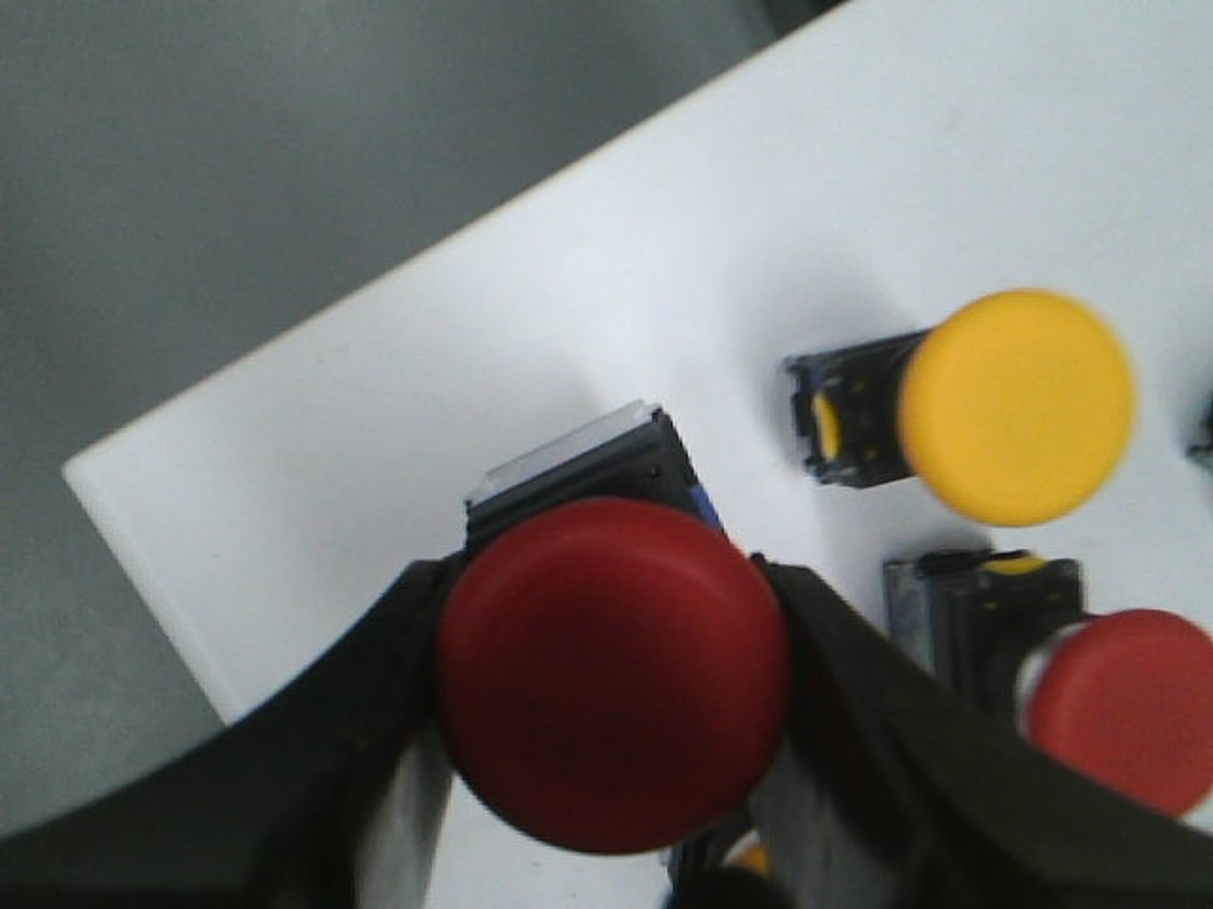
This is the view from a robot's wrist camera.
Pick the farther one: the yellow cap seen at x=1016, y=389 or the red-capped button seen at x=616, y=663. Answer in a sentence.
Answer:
Seen from the camera, of the yellow cap seen at x=1016, y=389 and the red-capped button seen at x=616, y=663 the further one is the yellow cap.
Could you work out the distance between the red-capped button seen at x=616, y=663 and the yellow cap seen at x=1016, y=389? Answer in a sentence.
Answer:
The estimated distance from the yellow cap seen at x=1016, y=389 to the red-capped button seen at x=616, y=663 is 8.8 centimeters.
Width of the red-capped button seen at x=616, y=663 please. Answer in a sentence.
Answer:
The width across the red-capped button seen at x=616, y=663 works out to 3.8 centimeters.
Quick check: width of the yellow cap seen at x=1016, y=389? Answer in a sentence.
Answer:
The physical width of the yellow cap seen at x=1016, y=389 comes out to 3.8 centimeters.
